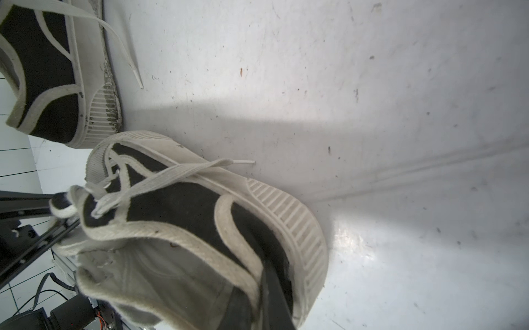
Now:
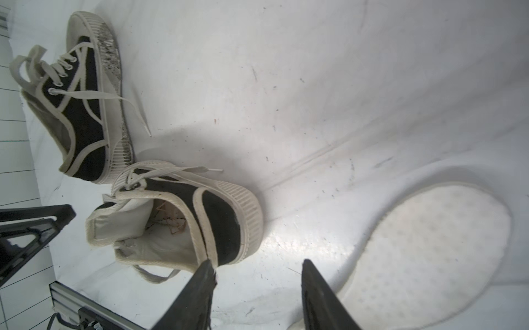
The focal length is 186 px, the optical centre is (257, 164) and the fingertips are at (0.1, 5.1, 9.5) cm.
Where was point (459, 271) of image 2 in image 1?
out of view
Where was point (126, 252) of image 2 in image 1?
[97, 275]
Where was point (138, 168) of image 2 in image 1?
[119, 144]
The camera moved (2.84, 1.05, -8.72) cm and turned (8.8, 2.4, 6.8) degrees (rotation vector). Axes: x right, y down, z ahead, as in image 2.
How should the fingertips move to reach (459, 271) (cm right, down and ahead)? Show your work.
Same point in image 1: out of view, so can't triangulate
Depth ~ 14.2 cm
Right of the camera ~ 15.5 cm
Down from the camera ~ 7.7 cm
From the fingertips = (right, down, depth) - fingertips = (15.5, 7.7, 14.2) - (0.1, 5.1, 9.5) = (15.4, 2.6, 4.7) cm
Is that point where the fingertips would close? no
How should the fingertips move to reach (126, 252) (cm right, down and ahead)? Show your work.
Same point in image 1: (97, 275)
Lens distortion: small
With the camera's turn undone = (97, 275) rotated by (-8.8, -2.4, -6.8) degrees = (80, 347)
Disparity in y = 347 - 252 = 95 px
Pixels from centre = 347 - 164 = 183 px
Depth = (focal length * move down - pixels from centre * move ahead) / disparity = (186 * 1.05 - 183 * (-8.72)) / 95 = (195.3 - (-1595.76)) / 95 = 1791.06 / 95 = 18.9 cm
Right of the camera ~ -13.3 cm
Down from the camera ~ 8.4 cm
From the fingertips = (right, down, depth) - fingertips = (-13.3, 8.4, 18.9) - (0.1, 5.1, 9.5) = (-13.4, 3.3, 9.4) cm
Is that point where the fingertips would close? no
